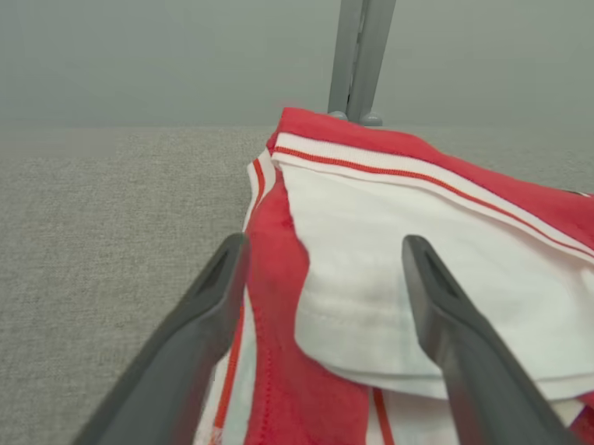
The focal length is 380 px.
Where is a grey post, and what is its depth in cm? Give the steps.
Location: (362, 35)
Endpoints: (337, 34), (386, 41)
Size in pixels = √((386 − 337)² + (41 − 34)²) = 49 px
Physical size ≈ 7.4 cm
Depth = focal length × physical size ÷ size in pixels = 380 × 7.4 ÷ 49 = 57.4 cm
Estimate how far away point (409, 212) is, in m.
0.163
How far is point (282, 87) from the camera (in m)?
0.556
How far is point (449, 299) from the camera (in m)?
0.084
